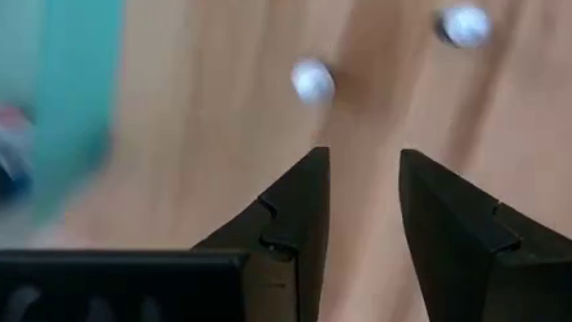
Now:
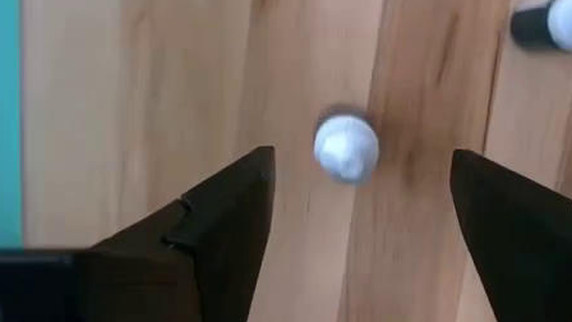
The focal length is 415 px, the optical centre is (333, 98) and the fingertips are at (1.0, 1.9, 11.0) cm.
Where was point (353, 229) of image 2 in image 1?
[313, 137]
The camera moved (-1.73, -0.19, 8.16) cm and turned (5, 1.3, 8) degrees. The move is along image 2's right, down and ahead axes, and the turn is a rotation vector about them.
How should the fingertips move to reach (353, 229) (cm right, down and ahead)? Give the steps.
Match in image 1: (313, 137)
Lens distortion: small
Corrected for the turn = (313, 137) rotated by (-5, -1.3, -8) degrees = (312, 177)
Disparity in y = 177 − 229 = -52 px
Pixels from centre = 177 − 98 = 79 px
Depth = (focal length × move down − pixels from centre × move ahead) / disparity = (415 × (-0.19) − 79 × 8.16) / (-52) = (-78.85 − 644.64) / (-52) = -723.49 / (-52) = 13.9 cm
Right of the camera = (x − centre x) × depth / focal length = (353 − 333) × 13.9 / 415 = 0.7 cm
Down from the camera = (y − centre y) × depth / focal length = (229 − 98) × 13.9 / 415 = 4.4 cm
Offset = (right, down, depth) − fingertips = (0.7, 4.4, 13.9) − (1.0, 1.9, 11.0) = (-0.3, 2.5, 2.9) cm
Would the fingertips close on that exact spot? no
